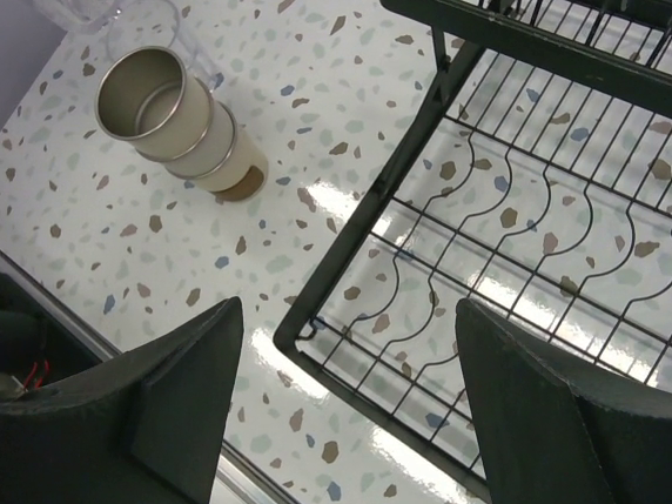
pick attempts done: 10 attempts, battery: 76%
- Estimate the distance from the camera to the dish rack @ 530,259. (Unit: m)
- 0.390 m.
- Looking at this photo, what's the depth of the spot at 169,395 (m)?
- 0.092 m.
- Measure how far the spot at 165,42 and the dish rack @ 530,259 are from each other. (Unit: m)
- 0.487 m.
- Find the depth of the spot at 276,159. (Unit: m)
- 0.483 m.
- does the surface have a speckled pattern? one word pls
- Yes
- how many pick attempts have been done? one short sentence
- 10 pick attempts have been done.
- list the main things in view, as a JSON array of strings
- ["black wire rack", "stacked metal cups", "clear cup", "speckled countertop", "dark gripper fingers"]
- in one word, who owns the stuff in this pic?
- Unknown
